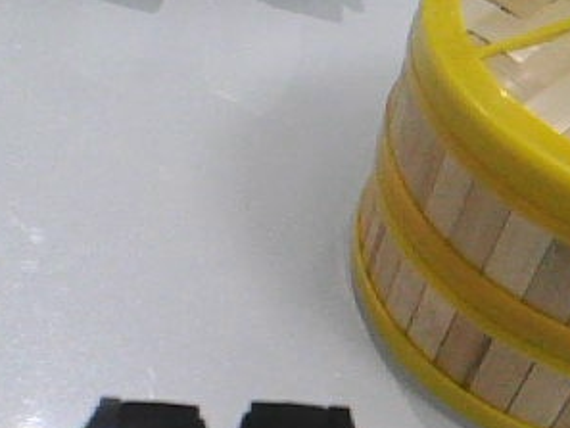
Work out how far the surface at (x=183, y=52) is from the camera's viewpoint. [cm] around 57 centimeters
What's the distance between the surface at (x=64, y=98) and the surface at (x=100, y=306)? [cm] around 15 centimeters
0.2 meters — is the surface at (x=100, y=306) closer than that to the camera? no
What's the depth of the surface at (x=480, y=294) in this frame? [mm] around 371 millimeters
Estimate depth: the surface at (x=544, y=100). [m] around 0.34 meters
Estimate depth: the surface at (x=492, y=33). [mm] around 366 millimeters
